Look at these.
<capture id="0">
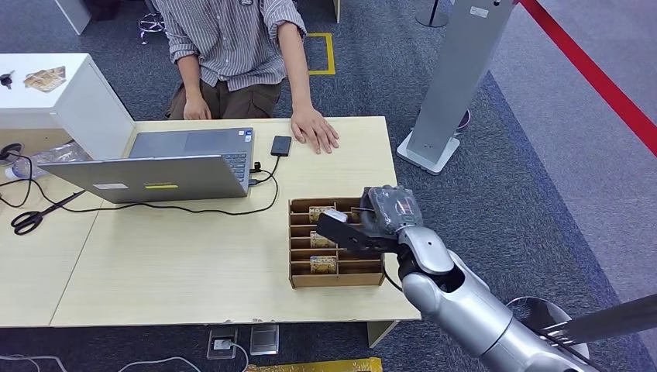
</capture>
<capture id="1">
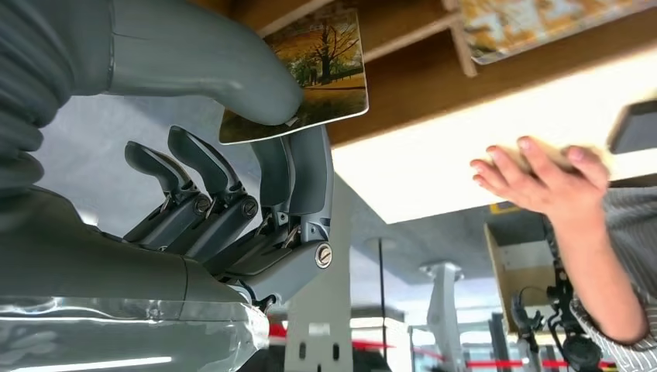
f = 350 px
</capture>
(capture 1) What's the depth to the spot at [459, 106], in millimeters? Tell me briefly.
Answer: Roughly 138 mm.
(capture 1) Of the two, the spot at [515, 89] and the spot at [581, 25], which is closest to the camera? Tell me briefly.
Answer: Looks like the spot at [581, 25].
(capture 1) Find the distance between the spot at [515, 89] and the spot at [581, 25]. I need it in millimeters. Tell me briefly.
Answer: Roughly 28 mm in a straight line.
